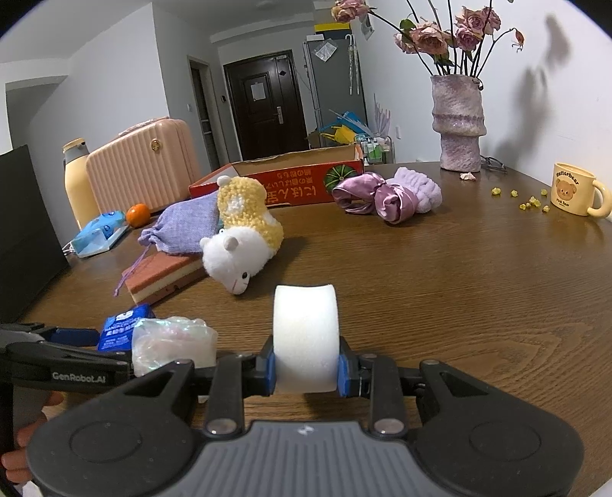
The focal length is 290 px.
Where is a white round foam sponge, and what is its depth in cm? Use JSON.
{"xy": [305, 328], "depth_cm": 11.8}
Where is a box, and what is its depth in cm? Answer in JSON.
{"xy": [296, 178], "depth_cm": 46.8}
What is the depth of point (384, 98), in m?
1.858
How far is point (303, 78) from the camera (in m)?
3.913
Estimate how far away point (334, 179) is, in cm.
46.1
